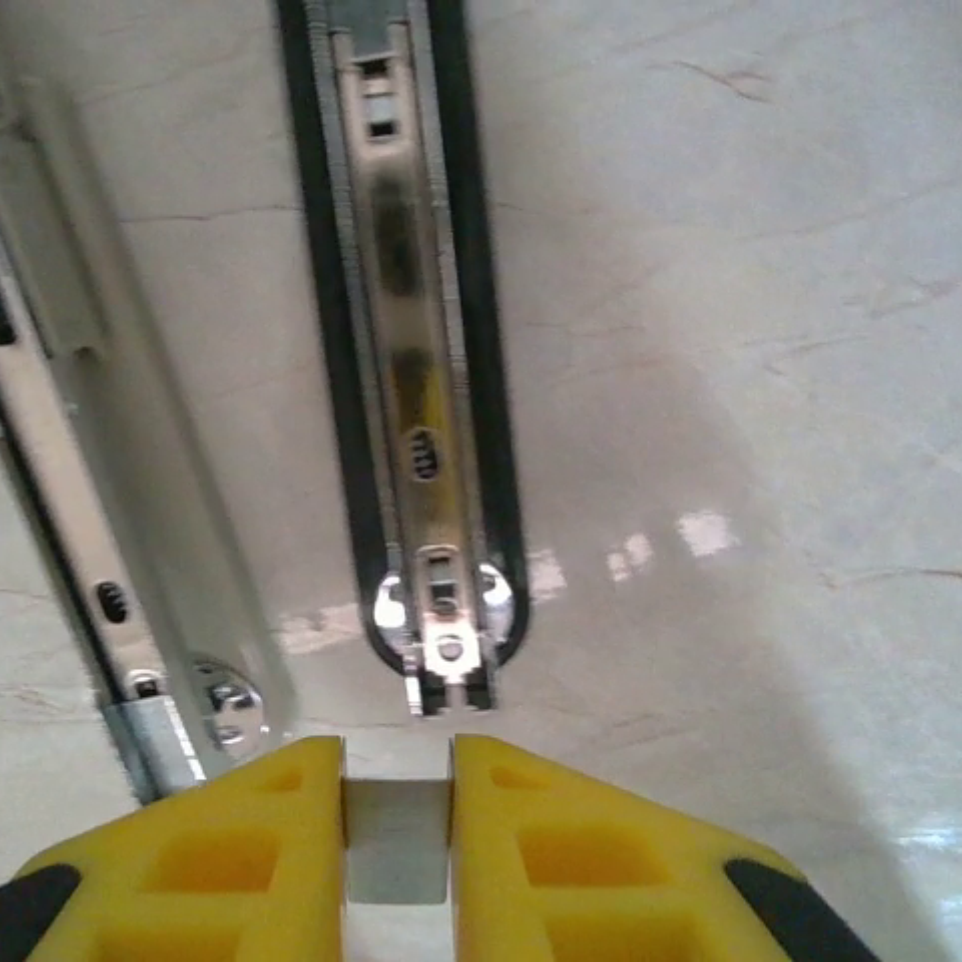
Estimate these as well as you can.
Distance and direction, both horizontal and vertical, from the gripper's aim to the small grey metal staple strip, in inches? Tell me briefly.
The move is 0.0 in right and 0.3 in down.
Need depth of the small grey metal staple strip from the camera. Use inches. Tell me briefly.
Around 3.6 in.
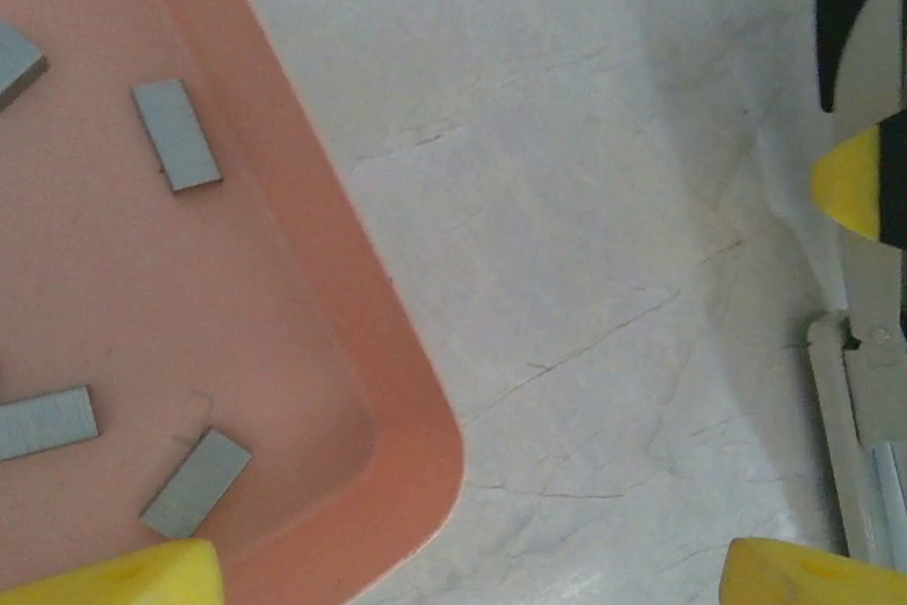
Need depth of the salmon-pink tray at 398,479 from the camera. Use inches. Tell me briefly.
Around 6.4 in.
